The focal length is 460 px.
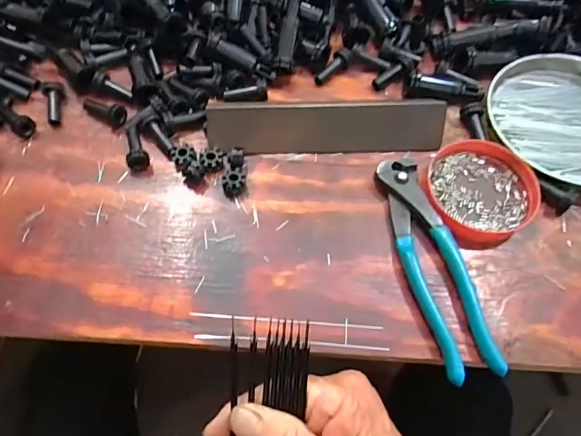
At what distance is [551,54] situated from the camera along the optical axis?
42.5 centimetres

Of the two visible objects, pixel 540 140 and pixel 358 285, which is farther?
pixel 540 140

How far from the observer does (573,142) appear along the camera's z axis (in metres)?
0.402

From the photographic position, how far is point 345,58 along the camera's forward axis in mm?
416

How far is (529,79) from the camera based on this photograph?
1.406ft

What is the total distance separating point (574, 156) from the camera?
0.397 metres

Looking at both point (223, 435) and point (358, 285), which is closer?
point (223, 435)

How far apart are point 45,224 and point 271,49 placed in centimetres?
24.1

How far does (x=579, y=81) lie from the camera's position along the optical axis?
1.448 ft

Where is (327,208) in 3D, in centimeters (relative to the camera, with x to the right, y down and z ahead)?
(2.8, -0.7, 35.6)

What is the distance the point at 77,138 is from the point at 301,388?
10.80 inches

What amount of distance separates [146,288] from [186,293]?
0.029m

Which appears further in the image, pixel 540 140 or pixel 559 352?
pixel 540 140

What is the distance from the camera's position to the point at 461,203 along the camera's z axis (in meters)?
0.363

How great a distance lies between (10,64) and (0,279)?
0.667ft

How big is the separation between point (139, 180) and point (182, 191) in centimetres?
3.7

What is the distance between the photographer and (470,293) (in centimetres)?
32.1

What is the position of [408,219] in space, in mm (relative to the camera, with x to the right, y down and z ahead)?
(88, 1, 349)

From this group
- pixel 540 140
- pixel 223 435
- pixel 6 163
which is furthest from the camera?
pixel 540 140

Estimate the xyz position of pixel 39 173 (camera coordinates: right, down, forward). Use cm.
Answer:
(-20.2, -3.6, 35.2)

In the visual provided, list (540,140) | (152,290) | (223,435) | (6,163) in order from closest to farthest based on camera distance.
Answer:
(223,435), (152,290), (6,163), (540,140)

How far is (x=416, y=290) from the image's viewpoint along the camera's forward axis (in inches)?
12.74

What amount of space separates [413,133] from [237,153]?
150 millimetres
